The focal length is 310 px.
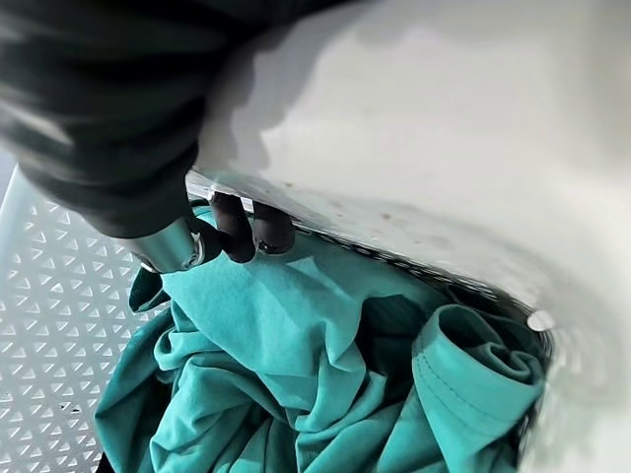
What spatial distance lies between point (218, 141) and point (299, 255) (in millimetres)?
71

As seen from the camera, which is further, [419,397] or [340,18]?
[419,397]

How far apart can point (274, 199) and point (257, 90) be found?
0.093 feet

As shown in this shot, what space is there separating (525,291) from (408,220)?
0.138 feet

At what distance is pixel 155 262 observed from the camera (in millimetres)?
87

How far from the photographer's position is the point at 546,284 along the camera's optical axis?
0.214 feet

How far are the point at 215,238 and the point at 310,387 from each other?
0.072 meters

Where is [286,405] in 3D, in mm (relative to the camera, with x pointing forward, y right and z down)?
(132, -6, 65)

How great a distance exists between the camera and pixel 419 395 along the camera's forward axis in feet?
0.388

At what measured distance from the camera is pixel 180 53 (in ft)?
0.175

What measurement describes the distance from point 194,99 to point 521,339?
0.131m

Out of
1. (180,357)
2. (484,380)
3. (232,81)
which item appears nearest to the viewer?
(232,81)

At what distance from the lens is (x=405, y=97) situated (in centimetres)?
4.9

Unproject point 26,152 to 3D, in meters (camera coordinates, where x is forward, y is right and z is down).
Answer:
(0.055, -0.048, -0.018)

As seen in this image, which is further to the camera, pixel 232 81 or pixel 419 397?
pixel 419 397

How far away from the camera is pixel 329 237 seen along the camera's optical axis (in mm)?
128

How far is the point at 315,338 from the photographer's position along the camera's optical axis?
0.125 metres

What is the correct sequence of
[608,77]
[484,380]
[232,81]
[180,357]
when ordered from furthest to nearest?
1. [180,357]
2. [484,380]
3. [232,81]
4. [608,77]

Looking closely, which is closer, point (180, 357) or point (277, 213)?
point (277, 213)

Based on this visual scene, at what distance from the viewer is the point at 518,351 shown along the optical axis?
113 millimetres

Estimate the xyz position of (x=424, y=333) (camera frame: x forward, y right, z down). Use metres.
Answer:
(0.118, 0.047, 0.031)

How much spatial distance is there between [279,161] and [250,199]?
4.6cm

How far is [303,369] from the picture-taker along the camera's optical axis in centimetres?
12.5
